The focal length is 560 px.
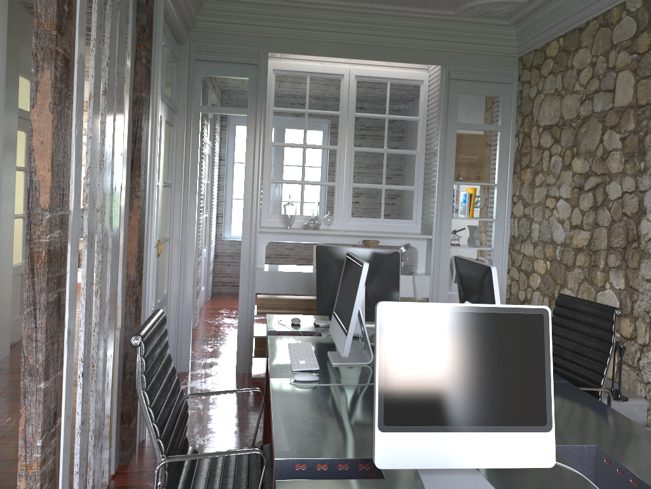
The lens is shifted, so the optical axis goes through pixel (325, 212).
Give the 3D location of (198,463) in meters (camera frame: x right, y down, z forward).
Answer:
(-0.49, 0.97, 2.18)

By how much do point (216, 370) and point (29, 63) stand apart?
10.9 feet

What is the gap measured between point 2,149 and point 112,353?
116 cm

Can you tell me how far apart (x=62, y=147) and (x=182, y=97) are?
8.94 feet

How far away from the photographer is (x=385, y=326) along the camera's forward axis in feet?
4.83

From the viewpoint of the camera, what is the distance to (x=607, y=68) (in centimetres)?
362

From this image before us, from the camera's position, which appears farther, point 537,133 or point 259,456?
point 537,133

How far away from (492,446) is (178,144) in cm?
356

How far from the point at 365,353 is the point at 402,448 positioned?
126cm

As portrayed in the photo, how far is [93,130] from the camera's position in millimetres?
2275

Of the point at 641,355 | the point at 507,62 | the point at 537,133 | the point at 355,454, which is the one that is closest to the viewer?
the point at 355,454

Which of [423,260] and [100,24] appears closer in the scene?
[100,24]

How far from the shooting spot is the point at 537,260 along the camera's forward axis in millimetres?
4388

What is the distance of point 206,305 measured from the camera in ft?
24.4

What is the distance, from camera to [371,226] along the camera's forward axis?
5.11 metres

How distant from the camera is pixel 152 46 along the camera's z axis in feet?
10.3

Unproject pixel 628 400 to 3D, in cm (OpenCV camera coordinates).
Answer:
(167, 103, 310)

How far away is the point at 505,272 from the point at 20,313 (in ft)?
14.8

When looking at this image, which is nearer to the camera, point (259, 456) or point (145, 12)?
point (259, 456)

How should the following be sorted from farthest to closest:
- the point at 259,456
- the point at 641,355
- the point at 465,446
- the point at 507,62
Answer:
1. the point at 507,62
2. the point at 641,355
3. the point at 259,456
4. the point at 465,446

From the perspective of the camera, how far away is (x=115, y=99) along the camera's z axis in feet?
8.50

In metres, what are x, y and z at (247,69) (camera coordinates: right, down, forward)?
(-0.64, -1.18, 4.61)

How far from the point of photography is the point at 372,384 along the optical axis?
2.30m
